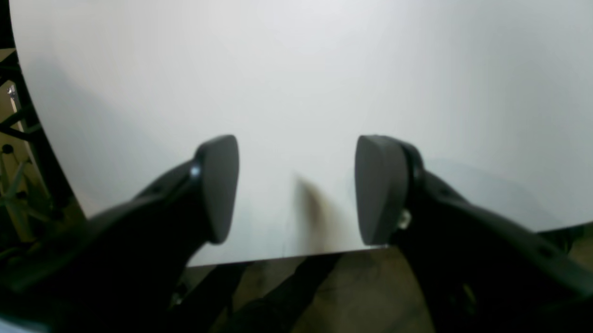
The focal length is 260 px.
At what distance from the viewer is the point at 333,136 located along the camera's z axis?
0.171 meters

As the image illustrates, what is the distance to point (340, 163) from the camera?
17.4cm

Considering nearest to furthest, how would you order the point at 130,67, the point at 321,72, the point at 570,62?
the point at 570,62 < the point at 321,72 < the point at 130,67

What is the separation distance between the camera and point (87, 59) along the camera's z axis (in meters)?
0.267

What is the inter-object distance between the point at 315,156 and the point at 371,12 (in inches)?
3.62

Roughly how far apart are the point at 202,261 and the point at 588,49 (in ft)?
1.027

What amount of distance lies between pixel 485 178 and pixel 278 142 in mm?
129

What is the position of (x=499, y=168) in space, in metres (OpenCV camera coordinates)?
(0.107, 0.001, 0.134)

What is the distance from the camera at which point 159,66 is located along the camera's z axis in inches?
8.80

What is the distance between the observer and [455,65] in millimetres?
132

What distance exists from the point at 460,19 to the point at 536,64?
41 mm

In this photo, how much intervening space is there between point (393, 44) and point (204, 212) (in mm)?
131

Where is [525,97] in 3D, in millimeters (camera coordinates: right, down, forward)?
(111, -34, 122)

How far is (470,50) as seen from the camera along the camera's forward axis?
128mm

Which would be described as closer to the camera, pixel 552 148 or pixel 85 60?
pixel 552 148

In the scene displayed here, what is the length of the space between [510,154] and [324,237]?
125 millimetres

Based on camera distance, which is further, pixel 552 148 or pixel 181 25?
pixel 181 25

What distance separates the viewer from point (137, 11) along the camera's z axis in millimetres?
221

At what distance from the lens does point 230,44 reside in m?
0.187

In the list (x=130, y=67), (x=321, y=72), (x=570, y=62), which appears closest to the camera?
(x=570, y=62)

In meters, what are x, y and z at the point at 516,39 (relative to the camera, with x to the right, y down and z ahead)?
(0.104, -0.060, 0.119)

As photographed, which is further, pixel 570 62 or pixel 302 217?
pixel 302 217

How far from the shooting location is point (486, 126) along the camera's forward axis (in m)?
0.132
